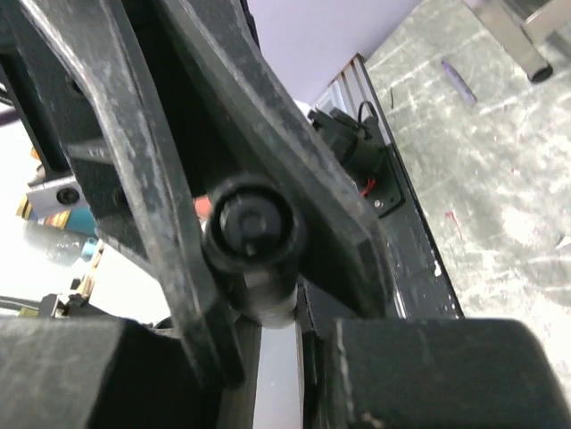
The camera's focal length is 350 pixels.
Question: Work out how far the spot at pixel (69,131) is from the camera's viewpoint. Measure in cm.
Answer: About 8.7 cm

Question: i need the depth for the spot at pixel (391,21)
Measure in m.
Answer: About 0.675 m

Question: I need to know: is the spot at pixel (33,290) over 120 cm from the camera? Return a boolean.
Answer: True

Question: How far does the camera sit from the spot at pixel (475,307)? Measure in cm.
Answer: About 36.7 cm

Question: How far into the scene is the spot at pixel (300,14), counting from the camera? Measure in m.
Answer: About 0.663 m

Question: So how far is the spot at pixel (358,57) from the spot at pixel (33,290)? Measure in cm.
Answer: About 260.5 cm

